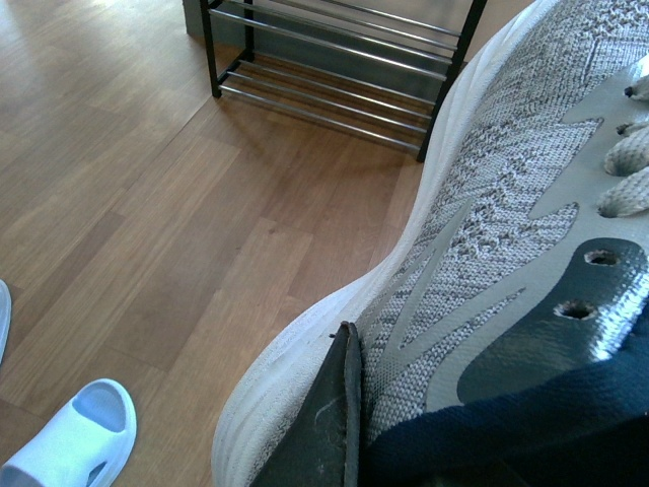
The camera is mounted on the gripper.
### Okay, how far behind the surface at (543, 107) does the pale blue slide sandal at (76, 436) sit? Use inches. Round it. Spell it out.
Fifteen inches.

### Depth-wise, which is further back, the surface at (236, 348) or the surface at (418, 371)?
The surface at (236, 348).

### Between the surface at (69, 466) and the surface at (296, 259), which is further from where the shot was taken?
The surface at (296, 259).

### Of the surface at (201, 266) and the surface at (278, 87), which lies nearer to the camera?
The surface at (201, 266).

